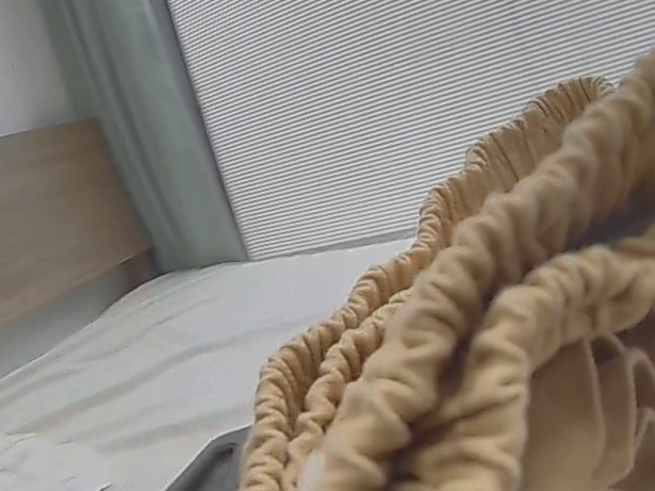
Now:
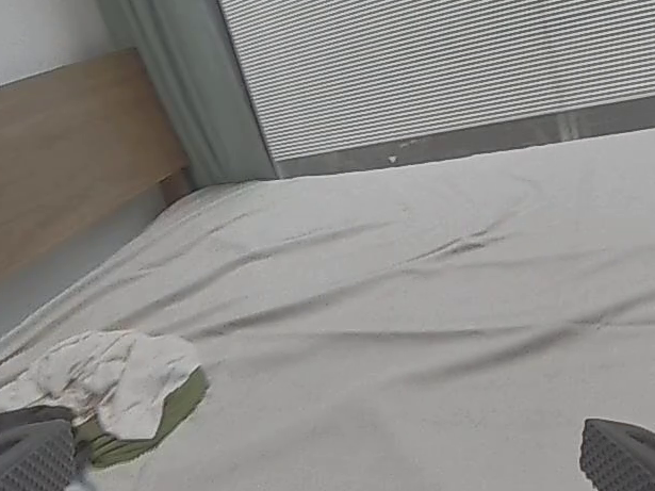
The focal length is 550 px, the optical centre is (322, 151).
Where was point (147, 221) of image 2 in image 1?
[102, 308]
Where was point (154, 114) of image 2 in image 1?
[115, 193]
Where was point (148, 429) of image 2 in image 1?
out of view
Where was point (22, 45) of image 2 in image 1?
out of view
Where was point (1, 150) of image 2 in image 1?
out of view
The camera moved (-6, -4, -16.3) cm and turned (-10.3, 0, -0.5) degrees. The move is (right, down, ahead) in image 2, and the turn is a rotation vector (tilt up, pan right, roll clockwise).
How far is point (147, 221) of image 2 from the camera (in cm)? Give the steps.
Match in image 1: (102, 308)
Lens distortion: too large to triangulate
Estimated depth ≈ 154.9 cm
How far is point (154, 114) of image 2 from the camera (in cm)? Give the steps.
Match in image 1: (115, 193)
Lens distortion: too large to triangulate
Estimated depth ≈ 157.1 cm
